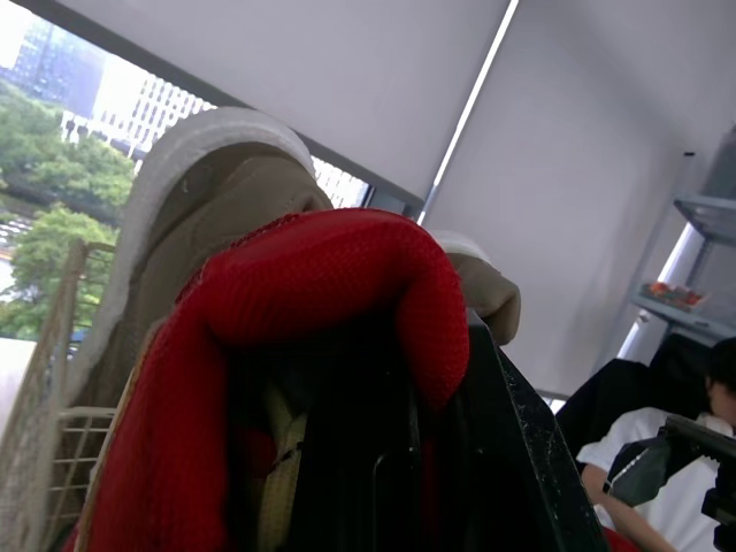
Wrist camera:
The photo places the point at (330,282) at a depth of 60 millimeters.
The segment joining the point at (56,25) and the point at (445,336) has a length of 1053 millimeters.
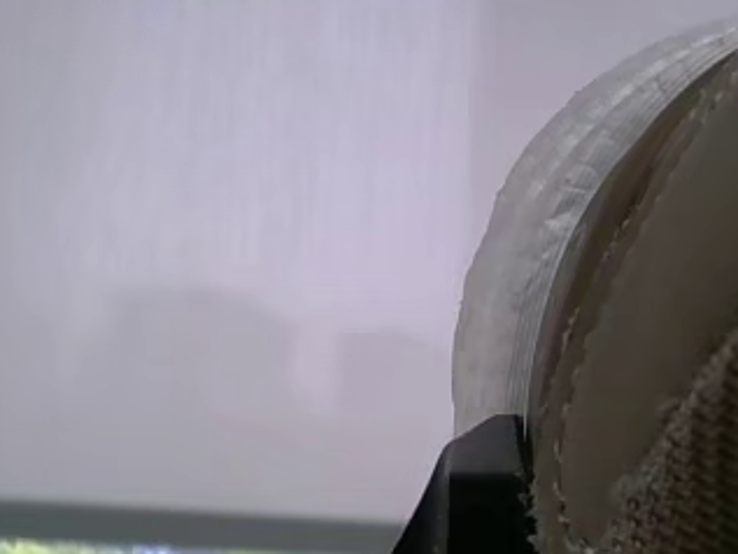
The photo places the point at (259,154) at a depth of 902 millimeters.
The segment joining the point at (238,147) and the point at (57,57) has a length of 179 millimeters.
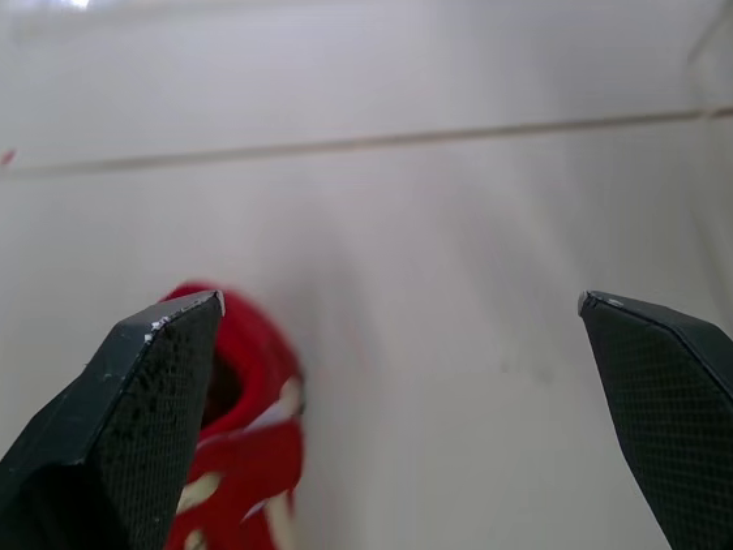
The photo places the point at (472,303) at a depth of 187 millimeters.
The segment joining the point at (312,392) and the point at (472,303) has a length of 65 millimeters.
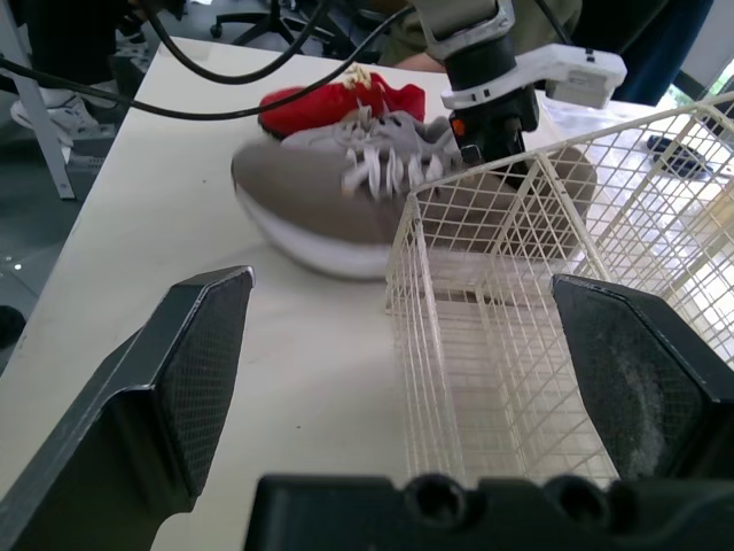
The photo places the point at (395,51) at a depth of 808 millimeters.
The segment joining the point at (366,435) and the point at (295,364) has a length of 60 millimeters.
